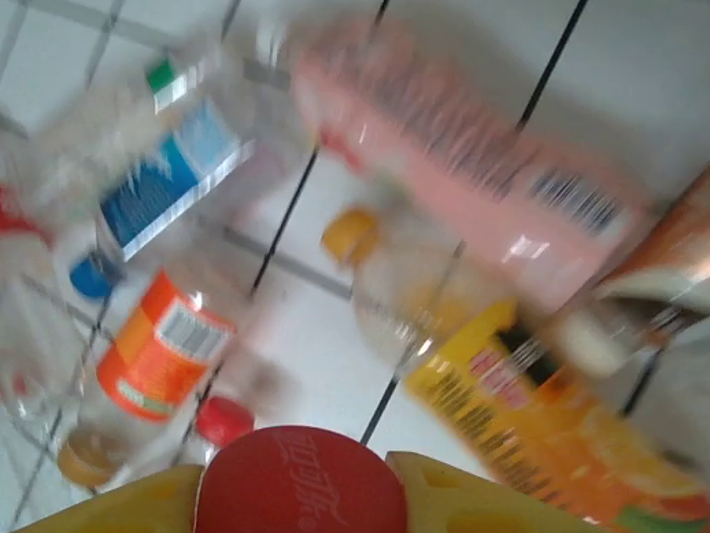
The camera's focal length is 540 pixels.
**If a plate must go to the right of both the red cap @ column 300, row 514 and the orange-label bottle @ column 169, row 343 in the image, which one must it go beside, the red cap @ column 300, row 514 or the orange-label bottle @ column 169, row 343?
[A] the orange-label bottle
[B] the red cap**
B

**To slide the red cap @ column 300, row 514 away from the orange-label bottle @ column 169, row 343, which way do I push it, left or right, from the camera's view?
[A] left
[B] right**
B

**Suppose a sound pulse were emitted from the camera. Which would it hit sooner, the orange-label bottle @ column 169, row 343 or the red cap @ column 300, row 514?
[A] the red cap
[B] the orange-label bottle**
A

